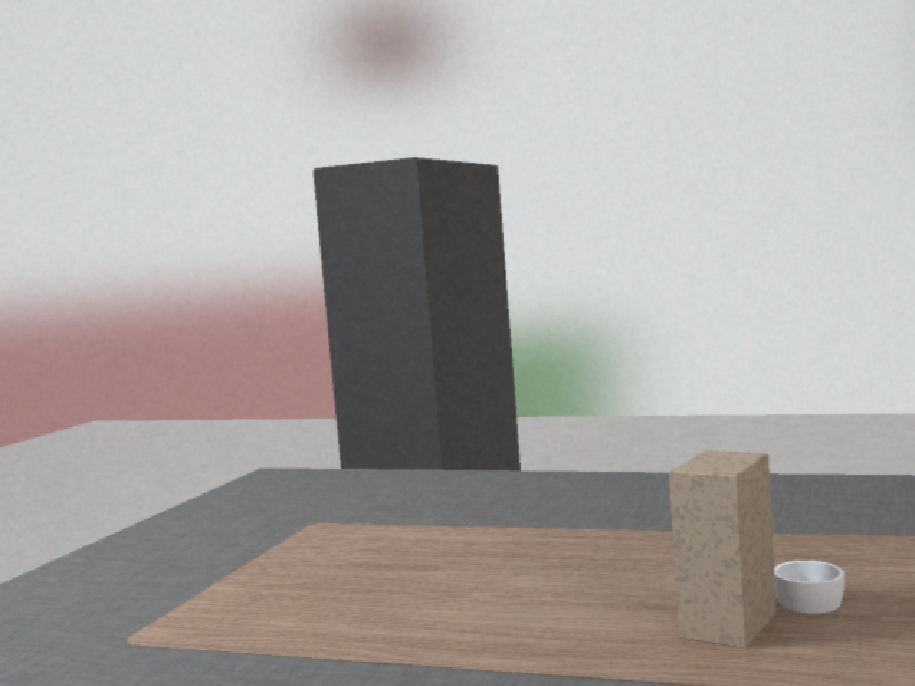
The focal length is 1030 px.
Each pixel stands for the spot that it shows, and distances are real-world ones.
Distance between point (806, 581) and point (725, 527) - 129 mm
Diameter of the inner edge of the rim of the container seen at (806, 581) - 40 mm
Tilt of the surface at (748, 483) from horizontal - 90 deg
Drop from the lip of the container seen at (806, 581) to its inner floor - 16 mm
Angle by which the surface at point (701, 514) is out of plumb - 0 deg
